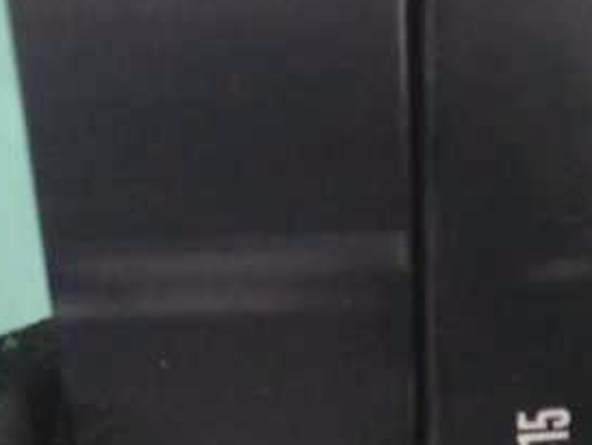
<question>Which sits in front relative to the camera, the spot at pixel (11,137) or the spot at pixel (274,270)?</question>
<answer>the spot at pixel (274,270)</answer>
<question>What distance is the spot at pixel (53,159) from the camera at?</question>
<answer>~109 millimeters</answer>
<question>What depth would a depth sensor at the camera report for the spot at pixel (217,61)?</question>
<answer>~107 millimeters</answer>
